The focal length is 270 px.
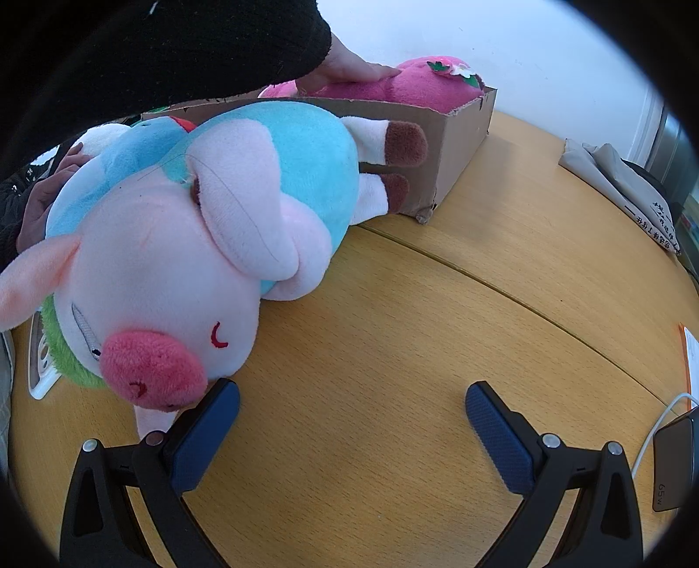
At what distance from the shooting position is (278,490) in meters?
0.09

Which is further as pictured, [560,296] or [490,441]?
[560,296]

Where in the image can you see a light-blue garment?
[313,160]

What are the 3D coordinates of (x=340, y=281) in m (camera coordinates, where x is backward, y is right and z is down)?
(-0.151, -0.006, -0.012)

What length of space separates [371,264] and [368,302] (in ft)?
0.09

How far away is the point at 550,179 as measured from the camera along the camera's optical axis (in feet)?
0.87

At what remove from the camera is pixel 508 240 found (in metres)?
0.18

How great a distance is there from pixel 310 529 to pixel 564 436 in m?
0.13

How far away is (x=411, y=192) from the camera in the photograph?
6.42 inches

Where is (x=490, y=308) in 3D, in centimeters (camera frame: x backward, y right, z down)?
(-13.9, 8.0, 0.3)

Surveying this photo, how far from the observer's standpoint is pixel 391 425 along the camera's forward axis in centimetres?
10.4

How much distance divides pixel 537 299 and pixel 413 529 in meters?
0.15

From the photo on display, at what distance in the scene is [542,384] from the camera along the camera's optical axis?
0.361 feet

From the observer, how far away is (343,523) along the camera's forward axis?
0.08m

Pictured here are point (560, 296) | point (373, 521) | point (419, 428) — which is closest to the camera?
point (373, 521)

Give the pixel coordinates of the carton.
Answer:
[454, 135]

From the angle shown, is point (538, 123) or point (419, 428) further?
point (538, 123)

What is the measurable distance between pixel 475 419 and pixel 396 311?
0.07 metres

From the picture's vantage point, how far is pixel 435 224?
0.600ft
